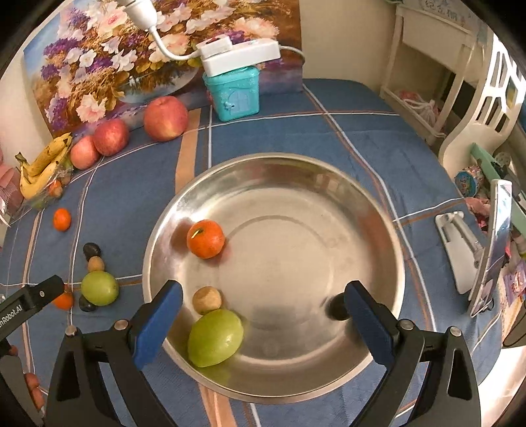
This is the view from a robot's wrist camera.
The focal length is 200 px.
Question: Would a line sliding down from the top of the photo reach the tangerine @ (205, 239) before the dark plum?
Answer: Yes.

Question: After a left-right flip of the image, is the dark plum to the left or right of the green apple?
Answer: Left.

Question: For the dark plum to have a larger x coordinate than the kiwi, which way must the x-axis increase across the image: left or right?
Answer: Right.

Question: When adding a border on one side to centre the steel bowl @ (378, 210), which side is left without a border, left or right?
Answer: Left.

